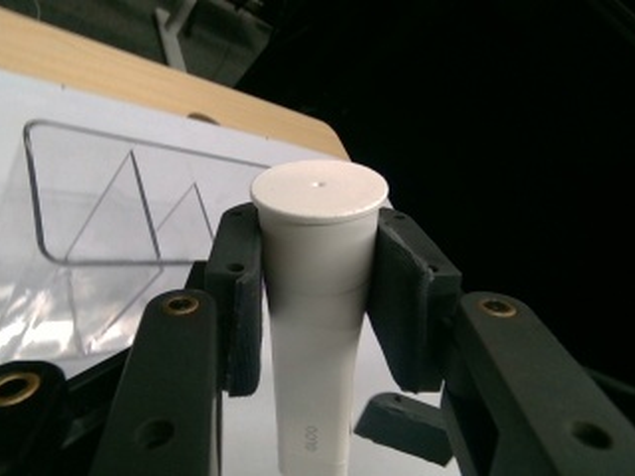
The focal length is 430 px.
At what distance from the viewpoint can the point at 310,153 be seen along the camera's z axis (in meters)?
0.498

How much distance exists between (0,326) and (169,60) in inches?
60.09

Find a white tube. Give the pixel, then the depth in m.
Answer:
(314, 298), 0.098 m

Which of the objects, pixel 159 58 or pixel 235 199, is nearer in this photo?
pixel 235 199

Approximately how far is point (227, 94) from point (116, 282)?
38.1cm

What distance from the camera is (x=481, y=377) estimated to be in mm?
65

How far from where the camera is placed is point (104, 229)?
0.210 metres

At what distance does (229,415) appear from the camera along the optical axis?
254 millimetres

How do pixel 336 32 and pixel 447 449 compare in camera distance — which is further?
pixel 336 32

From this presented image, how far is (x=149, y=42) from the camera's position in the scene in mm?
1514

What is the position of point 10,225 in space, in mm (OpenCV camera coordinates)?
(-117, -5, 155)

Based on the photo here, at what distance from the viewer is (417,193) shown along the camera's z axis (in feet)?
3.781

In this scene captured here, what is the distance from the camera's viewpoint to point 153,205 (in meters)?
0.212

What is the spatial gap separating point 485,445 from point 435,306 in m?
0.023

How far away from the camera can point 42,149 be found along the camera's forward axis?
0.156m

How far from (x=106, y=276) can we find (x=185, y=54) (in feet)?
5.558

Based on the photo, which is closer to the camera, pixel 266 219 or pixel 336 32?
pixel 266 219

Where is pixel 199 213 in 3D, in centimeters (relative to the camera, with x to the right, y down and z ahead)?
(-6.1, -1.3, 21.7)
